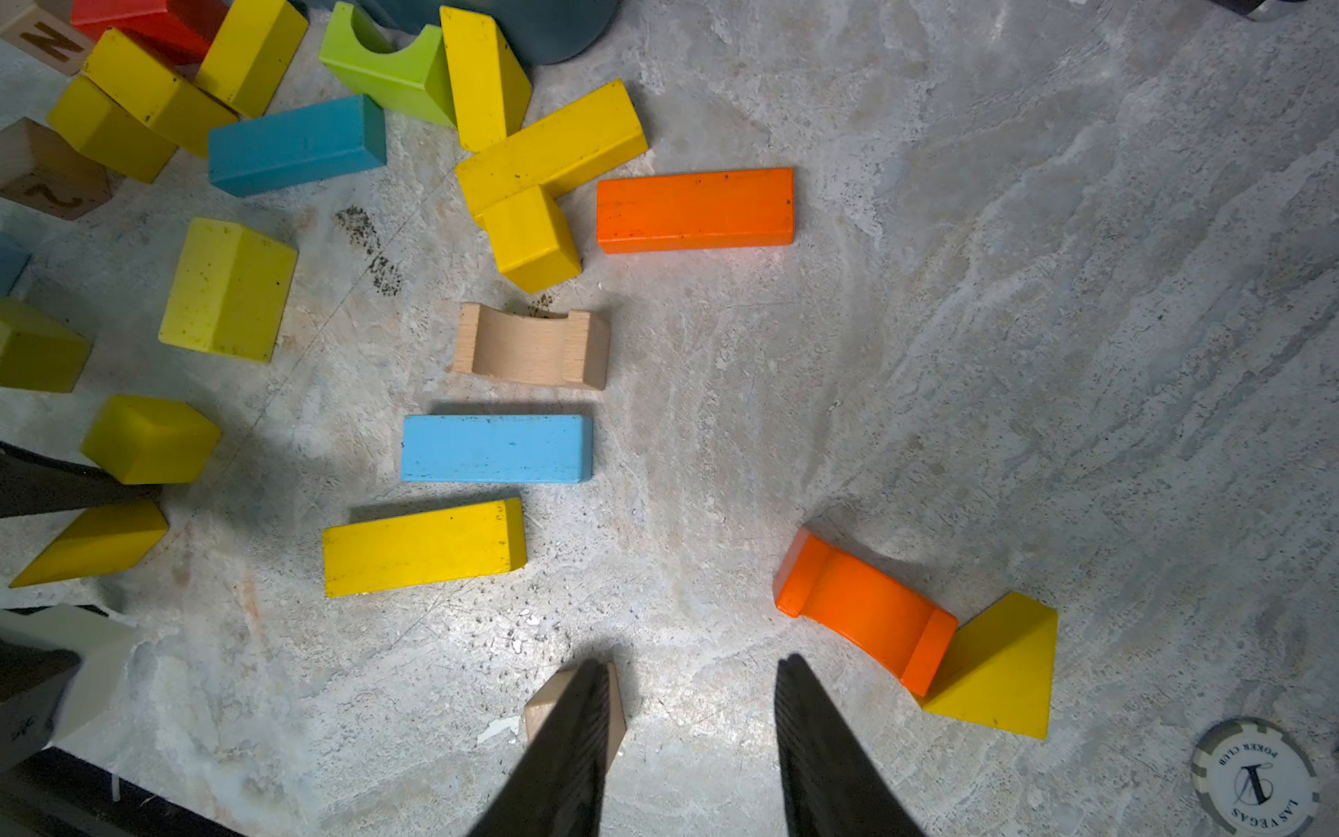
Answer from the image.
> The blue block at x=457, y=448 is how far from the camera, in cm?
Roughly 21.4 cm.
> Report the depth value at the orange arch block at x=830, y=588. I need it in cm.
19.0 cm, roughly.
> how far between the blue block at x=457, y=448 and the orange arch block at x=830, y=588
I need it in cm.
17.1 cm
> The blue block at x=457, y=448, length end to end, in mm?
88 mm end to end.
